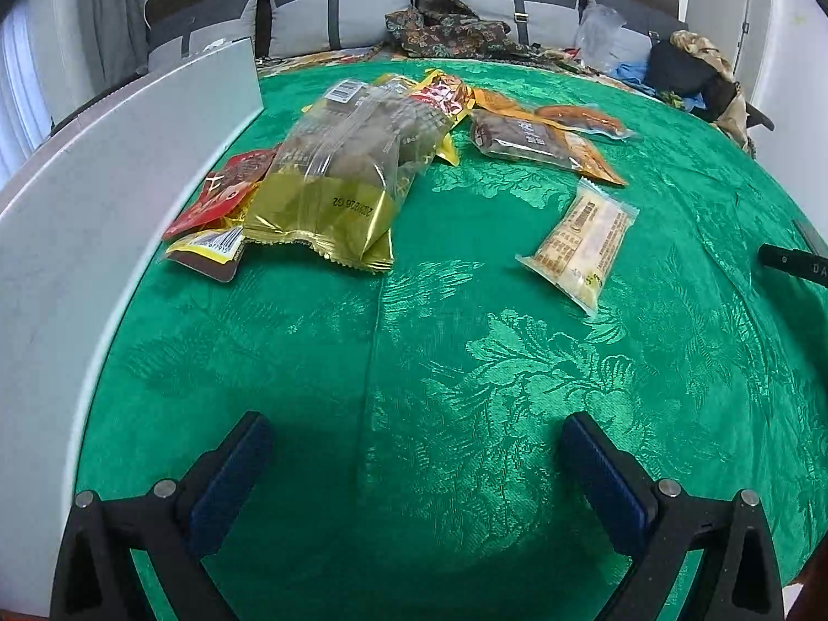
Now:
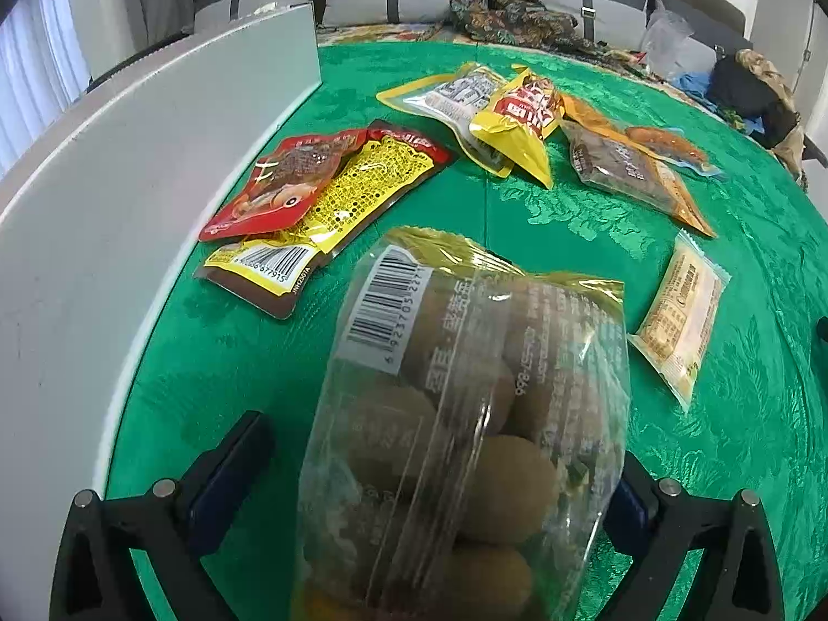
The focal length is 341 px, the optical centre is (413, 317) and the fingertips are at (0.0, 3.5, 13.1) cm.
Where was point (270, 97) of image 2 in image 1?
[216, 122]
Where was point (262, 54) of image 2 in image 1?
[207, 87]
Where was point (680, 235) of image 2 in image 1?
[582, 183]
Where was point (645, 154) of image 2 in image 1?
[552, 127]
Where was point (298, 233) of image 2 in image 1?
[238, 218]
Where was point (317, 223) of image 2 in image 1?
[251, 208]
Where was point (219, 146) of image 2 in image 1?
[174, 165]
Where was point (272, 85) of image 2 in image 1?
[218, 113]
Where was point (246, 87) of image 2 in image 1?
[195, 115]
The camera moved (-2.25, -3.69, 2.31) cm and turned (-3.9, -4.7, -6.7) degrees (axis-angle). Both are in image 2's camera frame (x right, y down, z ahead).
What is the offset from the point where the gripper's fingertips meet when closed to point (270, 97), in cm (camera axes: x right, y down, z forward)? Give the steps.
In image 1: (216, 122)
Lens distortion: too large to triangulate
Estimated depth ≈ 20.4 cm
Right of the camera ≈ -11.0 cm
Down from the camera ≈ -16.9 cm
From the fingertips = (right, down, depth) - fingertips = (-11.0, -16.9, 20.4) - (0.0, 3.5, 13.1) = (-11.0, -20.4, 7.3) cm
If I closed now, would that point be between the fingertips? no
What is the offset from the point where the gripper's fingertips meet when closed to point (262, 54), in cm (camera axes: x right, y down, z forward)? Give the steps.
In image 1: (207, 87)
Lens distortion: too large to triangulate
Estimated depth ≈ 17.4 cm
Right of the camera ≈ -11.0 cm
Down from the camera ≈ -19.1 cm
From the fingertips = (right, down, depth) - fingertips = (-11.0, -19.1, 17.4) - (0.0, 3.5, 13.1) = (-11.0, -22.6, 4.3) cm
If I closed now, would that point be between the fingertips? no
